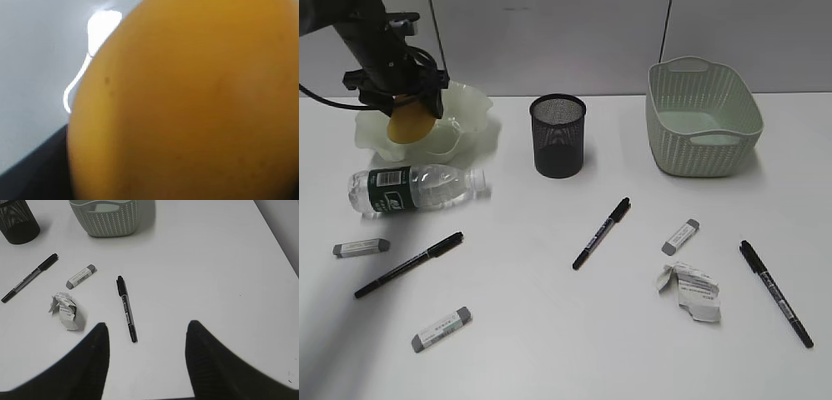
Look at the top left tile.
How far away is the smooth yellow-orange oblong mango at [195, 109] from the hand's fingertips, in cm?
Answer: The smooth yellow-orange oblong mango at [195, 109] is 5.0 cm away.
